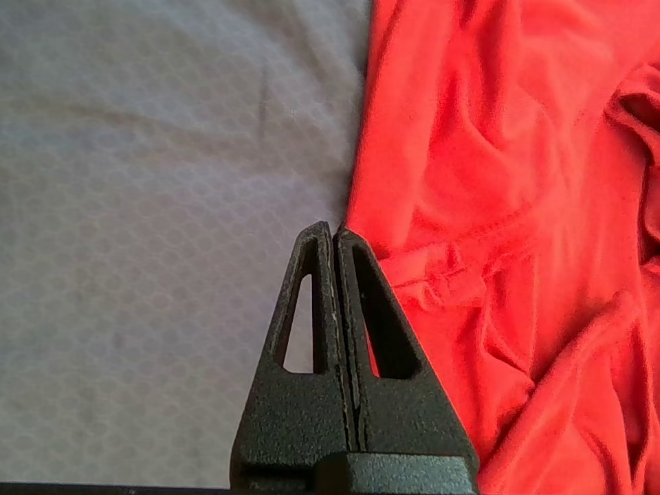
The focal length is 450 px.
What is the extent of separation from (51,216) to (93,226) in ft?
0.048

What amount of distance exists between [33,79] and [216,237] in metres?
0.088

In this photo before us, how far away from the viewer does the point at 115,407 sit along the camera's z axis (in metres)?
0.166

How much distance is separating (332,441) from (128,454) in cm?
13.7

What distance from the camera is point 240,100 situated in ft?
0.614

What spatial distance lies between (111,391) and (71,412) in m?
0.016

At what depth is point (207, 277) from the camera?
18.2 centimetres

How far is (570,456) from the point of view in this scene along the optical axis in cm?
24.2

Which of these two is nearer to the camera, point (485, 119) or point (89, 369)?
point (89, 369)

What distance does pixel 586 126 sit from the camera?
0.832ft

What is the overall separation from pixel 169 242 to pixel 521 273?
6.55 inches

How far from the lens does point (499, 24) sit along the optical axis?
0.207 meters

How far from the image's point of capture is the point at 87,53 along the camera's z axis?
0.160 m

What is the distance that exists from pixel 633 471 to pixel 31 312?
32.2 centimetres

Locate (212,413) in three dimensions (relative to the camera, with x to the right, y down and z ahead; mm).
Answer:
(-50, 70, 184)

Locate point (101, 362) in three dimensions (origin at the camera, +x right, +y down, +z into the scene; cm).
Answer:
(-8.8, 4.4, 16.4)

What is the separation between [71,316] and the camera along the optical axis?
0.159 m

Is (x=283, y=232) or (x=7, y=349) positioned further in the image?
(x=283, y=232)

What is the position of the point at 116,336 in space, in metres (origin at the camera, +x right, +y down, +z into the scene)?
(-0.083, 0.035, 0.166)

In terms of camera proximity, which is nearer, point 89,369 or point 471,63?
point 89,369

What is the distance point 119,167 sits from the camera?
0.166m
